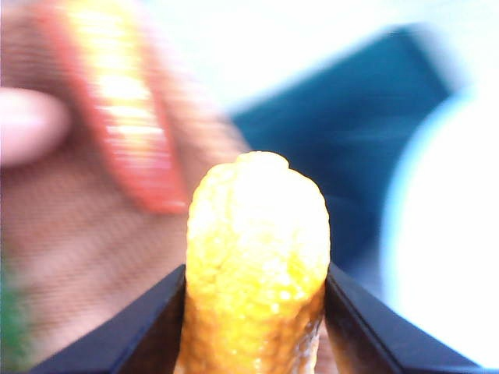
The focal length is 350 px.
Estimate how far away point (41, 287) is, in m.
0.21
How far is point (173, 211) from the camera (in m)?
0.25
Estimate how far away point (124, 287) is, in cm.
22.9
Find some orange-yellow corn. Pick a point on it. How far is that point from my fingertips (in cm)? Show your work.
Where the fingertips would meet: at (258, 272), depth: about 12.3 cm
Orange-yellow corn: at (259, 225), depth: about 9.3 cm
Forward = object depth - fingertip depth = 9.3 - 12.3 = -3.0 cm
Right of the fingertips: about 0.0 cm
Down from the fingertips: about -2.0 cm
Distance = sqrt(forward^2 + right^2 + down^2) = sqrt((-3.0)^2 + 0.0^2 + (-2.0)^2) = 3.6 cm
